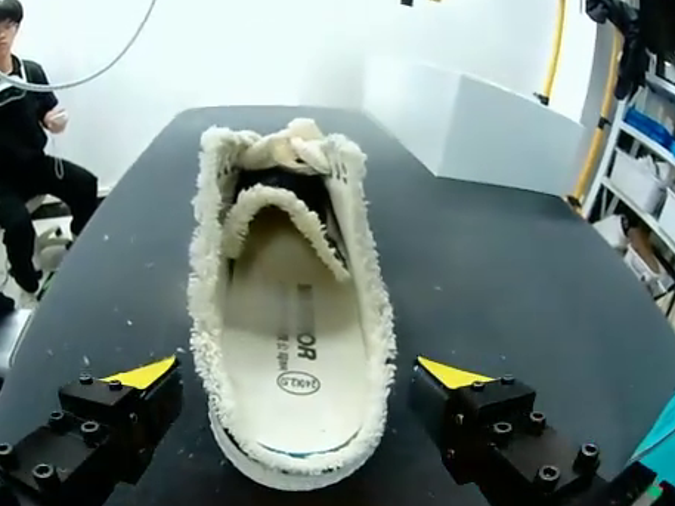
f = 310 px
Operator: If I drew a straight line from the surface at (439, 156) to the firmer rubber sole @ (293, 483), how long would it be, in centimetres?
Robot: 39.0 cm
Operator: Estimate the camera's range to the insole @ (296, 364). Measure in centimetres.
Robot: 12.3 cm
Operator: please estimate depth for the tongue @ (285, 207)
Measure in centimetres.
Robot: 13.2 cm
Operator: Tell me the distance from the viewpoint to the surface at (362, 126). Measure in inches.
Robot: 21.4 in
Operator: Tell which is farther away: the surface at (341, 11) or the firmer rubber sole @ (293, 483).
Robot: the surface at (341, 11)
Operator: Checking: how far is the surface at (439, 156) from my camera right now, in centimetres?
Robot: 38.2 cm
